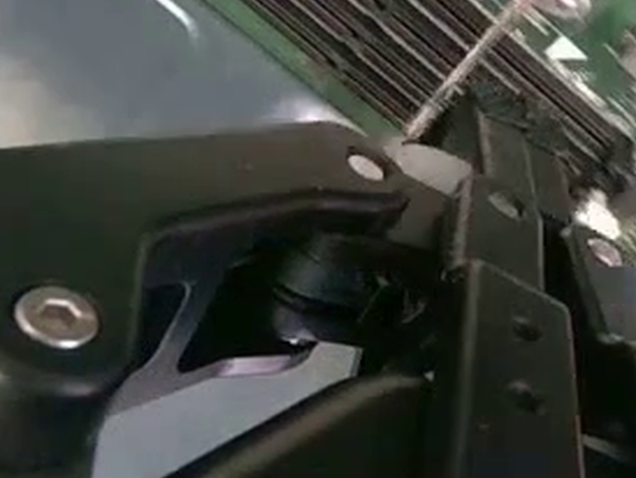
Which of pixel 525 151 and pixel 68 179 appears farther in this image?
pixel 525 151

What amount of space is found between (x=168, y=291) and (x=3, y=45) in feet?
0.374

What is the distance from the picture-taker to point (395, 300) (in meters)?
0.113

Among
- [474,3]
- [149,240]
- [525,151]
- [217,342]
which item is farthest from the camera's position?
[474,3]

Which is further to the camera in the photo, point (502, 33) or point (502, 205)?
point (502, 33)

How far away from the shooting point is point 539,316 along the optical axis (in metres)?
0.094

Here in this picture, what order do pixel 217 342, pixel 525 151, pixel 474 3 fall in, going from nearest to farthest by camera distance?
pixel 217 342, pixel 525 151, pixel 474 3

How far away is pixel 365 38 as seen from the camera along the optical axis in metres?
0.216

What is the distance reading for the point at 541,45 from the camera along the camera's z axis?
204 mm

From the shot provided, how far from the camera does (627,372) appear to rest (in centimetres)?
9.6

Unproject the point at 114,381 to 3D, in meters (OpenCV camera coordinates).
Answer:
(-0.015, 0.011, 0.072)

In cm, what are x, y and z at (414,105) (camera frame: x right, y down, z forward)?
(2.4, -3.3, 22.3)

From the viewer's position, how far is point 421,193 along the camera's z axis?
0.392 feet

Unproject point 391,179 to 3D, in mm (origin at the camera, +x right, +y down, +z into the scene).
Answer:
(9, -7, 112)

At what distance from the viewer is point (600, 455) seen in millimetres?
89

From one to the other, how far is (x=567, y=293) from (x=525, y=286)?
0.018m

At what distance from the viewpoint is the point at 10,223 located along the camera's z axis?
3.13 inches

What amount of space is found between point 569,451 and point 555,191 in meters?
0.061

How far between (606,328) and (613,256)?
21 millimetres

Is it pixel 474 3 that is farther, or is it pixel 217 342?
pixel 474 3

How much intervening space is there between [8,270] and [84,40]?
0.137 meters

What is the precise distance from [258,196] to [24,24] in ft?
0.393

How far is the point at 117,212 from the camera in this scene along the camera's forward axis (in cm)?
8.6
